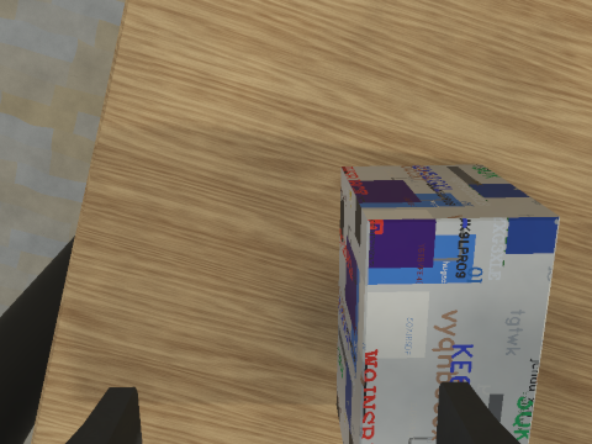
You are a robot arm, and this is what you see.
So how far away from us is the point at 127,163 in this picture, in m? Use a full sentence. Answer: The distance from the camera to the point at 127,163 is 0.271 m.
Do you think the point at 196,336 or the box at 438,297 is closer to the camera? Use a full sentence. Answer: Checking the point at 196,336 against the box at 438,297, the one with less depth is the box at 438,297.
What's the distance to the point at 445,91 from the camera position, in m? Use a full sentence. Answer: From the lens, the point at 445,91 is about 0.267 m away.
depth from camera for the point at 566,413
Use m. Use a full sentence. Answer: The range from the camera to the point at 566,413 is 0.322 m.
